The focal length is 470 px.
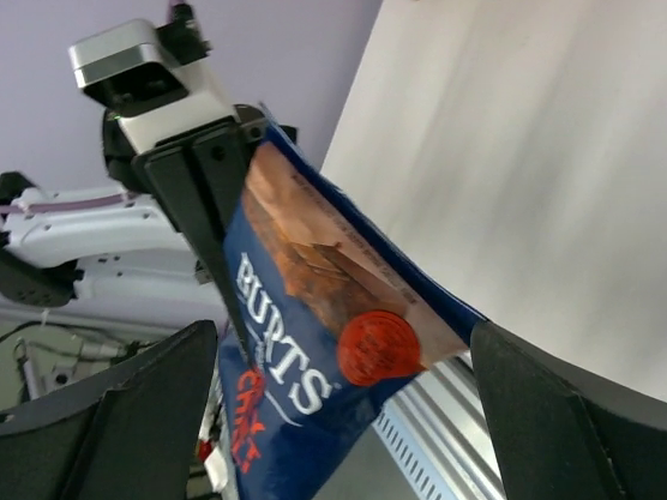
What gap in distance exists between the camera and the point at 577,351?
351 mm

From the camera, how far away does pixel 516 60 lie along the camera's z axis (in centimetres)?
47.7

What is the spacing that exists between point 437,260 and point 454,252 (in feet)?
0.088

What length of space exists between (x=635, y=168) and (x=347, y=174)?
466mm

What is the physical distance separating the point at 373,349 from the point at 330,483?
52.5cm

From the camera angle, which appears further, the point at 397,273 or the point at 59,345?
the point at 59,345

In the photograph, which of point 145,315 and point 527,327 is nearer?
point 527,327

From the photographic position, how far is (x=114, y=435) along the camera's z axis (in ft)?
0.274

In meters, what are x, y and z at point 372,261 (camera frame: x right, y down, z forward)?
(0.014, 0.004, 0.171)

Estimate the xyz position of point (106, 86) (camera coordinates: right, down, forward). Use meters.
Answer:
(-0.107, -0.077, 0.225)

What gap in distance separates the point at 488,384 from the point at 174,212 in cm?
18.8

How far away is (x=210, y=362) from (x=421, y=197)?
464 millimetres

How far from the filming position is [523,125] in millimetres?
451

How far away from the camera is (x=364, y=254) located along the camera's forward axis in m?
0.173

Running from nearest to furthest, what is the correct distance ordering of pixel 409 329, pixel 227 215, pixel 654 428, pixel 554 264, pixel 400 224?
pixel 654 428 → pixel 409 329 → pixel 227 215 → pixel 554 264 → pixel 400 224

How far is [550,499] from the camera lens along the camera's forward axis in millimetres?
88

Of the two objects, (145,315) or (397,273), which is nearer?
(397,273)

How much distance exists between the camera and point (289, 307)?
0.617 ft

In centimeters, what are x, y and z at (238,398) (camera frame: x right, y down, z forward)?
(-4.7, 7.3, 22.9)

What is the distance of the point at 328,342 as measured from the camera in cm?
17.5

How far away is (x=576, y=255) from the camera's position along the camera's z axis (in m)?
0.370

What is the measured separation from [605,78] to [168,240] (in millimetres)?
401

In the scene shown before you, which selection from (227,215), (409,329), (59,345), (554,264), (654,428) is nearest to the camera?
(654,428)
